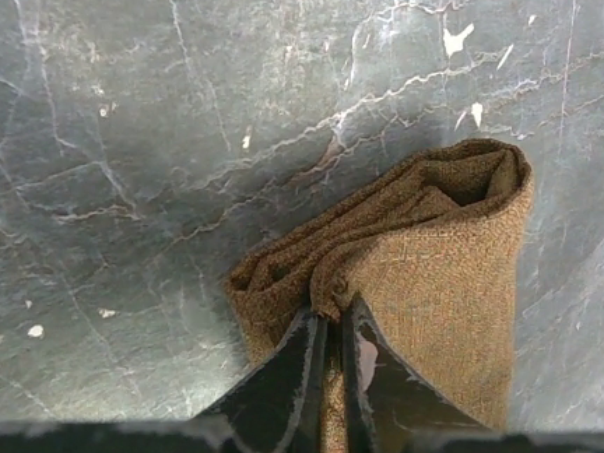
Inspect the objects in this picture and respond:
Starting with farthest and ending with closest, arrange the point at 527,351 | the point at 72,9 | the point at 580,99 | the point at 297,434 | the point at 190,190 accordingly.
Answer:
the point at 527,351, the point at 580,99, the point at 190,190, the point at 72,9, the point at 297,434

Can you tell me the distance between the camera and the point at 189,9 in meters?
0.111

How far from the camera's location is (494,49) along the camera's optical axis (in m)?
0.164

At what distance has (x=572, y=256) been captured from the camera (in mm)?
246

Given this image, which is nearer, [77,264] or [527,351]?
[77,264]

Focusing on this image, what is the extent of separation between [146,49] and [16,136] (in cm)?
2.6

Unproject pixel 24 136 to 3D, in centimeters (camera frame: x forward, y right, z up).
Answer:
(10.3, -4.6, 1.5)

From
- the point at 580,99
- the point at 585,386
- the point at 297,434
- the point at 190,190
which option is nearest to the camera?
the point at 297,434

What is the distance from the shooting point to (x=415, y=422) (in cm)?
7.5

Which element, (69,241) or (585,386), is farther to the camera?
(585,386)

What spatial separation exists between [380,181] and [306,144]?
0.027 meters

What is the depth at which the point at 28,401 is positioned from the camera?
12.4 cm

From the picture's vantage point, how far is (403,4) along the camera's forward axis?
0.139m

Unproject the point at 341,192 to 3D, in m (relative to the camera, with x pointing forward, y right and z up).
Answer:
(0.152, 0.010, 0.009)

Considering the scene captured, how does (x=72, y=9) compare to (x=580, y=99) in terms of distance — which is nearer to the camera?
(x=72, y=9)

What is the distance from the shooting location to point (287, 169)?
0.454ft

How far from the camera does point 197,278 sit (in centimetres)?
13.6

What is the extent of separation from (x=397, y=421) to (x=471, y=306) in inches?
3.73

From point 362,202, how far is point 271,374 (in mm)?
68

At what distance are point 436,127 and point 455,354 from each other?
0.065 metres

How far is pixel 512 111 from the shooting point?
0.180 m

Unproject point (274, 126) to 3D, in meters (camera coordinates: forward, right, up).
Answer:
(0.132, -0.006, 0.022)

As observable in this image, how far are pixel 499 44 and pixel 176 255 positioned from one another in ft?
0.342
